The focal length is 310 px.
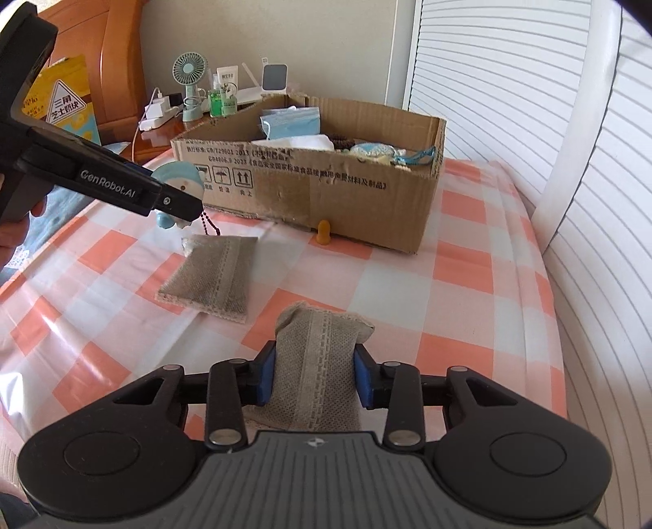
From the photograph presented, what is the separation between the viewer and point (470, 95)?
1.649ft

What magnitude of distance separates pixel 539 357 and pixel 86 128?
0.95 meters

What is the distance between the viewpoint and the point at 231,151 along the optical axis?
0.24 m

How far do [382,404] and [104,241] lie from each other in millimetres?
316

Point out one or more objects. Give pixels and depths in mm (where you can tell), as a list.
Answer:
- box (326, 195): 241 mm
- toy (179, 179)
- grey fabric sachet (318, 358): 143 mm

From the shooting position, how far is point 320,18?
0.70m

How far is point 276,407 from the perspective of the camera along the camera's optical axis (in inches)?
5.00

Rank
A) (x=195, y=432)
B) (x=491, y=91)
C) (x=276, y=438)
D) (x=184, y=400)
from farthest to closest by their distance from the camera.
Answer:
(x=491, y=91) → (x=195, y=432) → (x=184, y=400) → (x=276, y=438)

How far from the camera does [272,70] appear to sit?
0.65 meters

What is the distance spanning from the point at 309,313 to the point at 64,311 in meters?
0.22

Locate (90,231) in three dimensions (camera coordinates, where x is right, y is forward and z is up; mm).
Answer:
(-266, 281, 55)

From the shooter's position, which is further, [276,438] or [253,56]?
[253,56]

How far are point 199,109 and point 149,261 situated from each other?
70.2 centimetres

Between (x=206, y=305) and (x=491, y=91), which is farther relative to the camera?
(x=491, y=91)

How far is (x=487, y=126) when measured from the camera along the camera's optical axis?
46.6cm

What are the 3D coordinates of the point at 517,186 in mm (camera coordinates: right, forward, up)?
(330, 407, 153)

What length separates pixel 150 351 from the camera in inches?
7.18

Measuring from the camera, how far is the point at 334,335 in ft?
0.50
